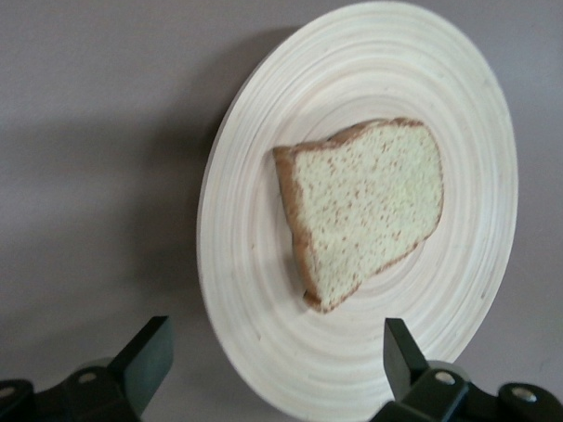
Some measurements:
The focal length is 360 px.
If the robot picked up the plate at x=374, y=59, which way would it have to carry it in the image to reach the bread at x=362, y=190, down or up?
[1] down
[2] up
[1]

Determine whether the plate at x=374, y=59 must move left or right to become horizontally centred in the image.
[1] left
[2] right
[1]

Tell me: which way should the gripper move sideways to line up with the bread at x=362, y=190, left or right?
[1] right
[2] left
[1]

